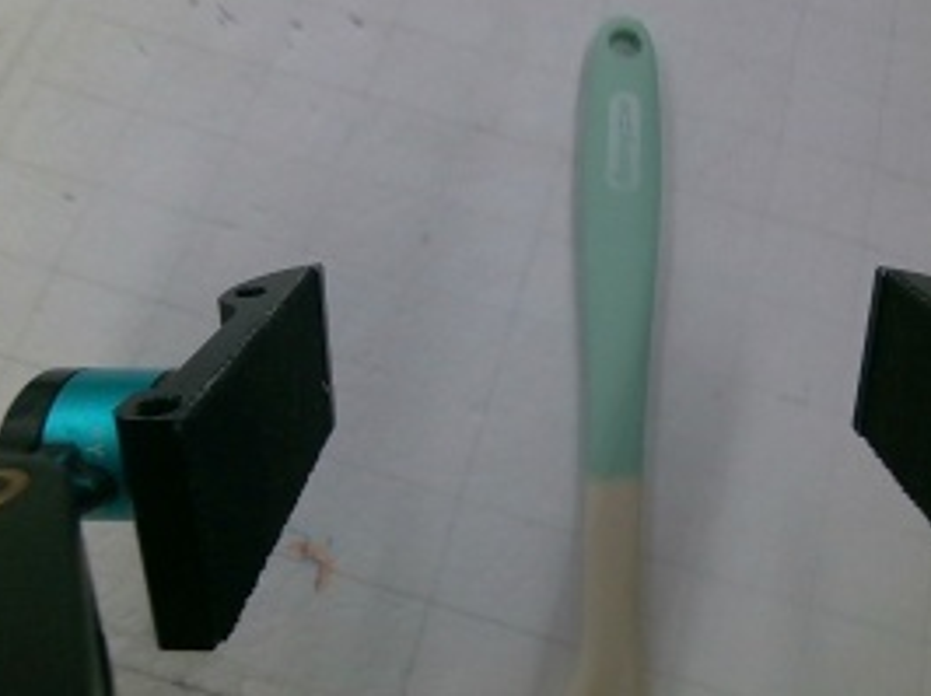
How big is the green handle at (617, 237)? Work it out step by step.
Physical size ≈ 10.5 cm
Edge pixels: (617, 19), (617, 477)
Size in the image = 477 − 19 = 458 px
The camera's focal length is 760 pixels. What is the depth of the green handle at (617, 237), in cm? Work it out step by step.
Depth = focal length × physical size ÷ size in the image = 760 × 10.5 ÷ 458 = 17.4 cm
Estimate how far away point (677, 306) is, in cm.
16.5
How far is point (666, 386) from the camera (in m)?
0.159
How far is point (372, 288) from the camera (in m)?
0.161
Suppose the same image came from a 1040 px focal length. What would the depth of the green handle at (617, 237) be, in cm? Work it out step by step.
Depth = focal length × physical size ÷ size in the image = 1040 × 10.5 ÷ 458 = 23.8 cm
